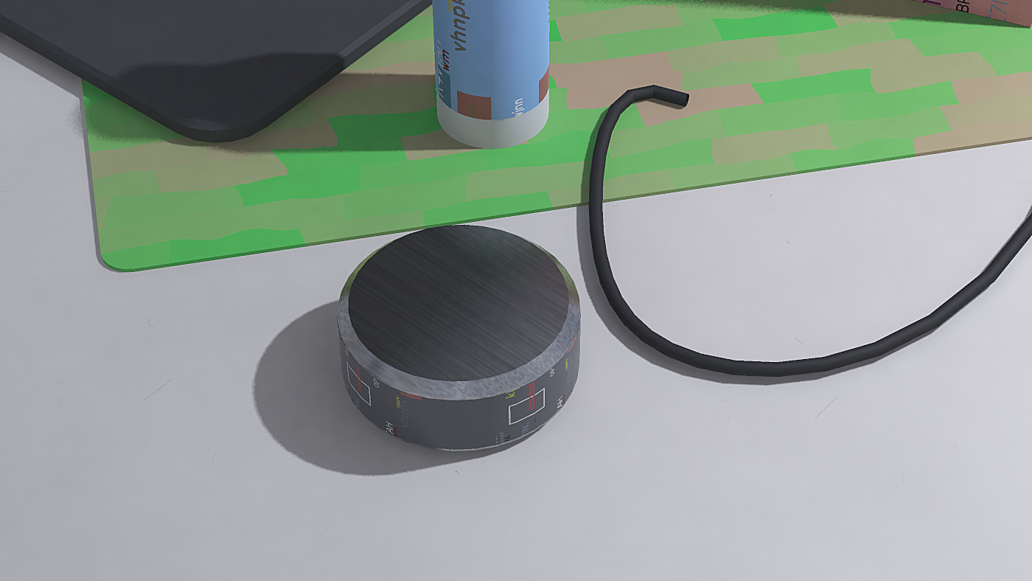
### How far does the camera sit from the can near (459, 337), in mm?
Depth: 767mm.

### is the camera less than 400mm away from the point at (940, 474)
no

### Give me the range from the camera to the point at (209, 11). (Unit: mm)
Depth: 934mm.

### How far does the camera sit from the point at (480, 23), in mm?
Looks like 843mm.

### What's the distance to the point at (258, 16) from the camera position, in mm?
Maybe 932mm.

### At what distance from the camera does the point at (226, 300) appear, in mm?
About 830mm.

